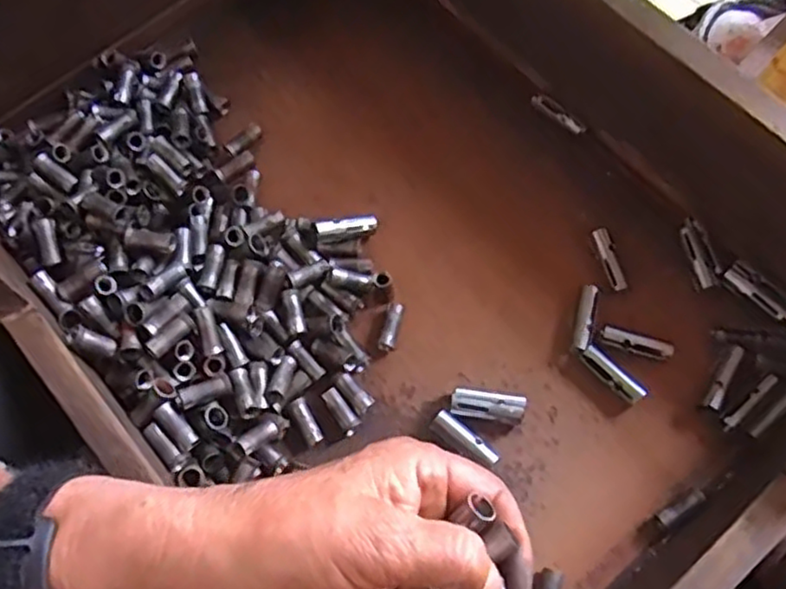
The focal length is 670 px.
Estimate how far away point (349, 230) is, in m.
0.372
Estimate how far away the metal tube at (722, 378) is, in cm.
34.3
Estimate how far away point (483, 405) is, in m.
0.342
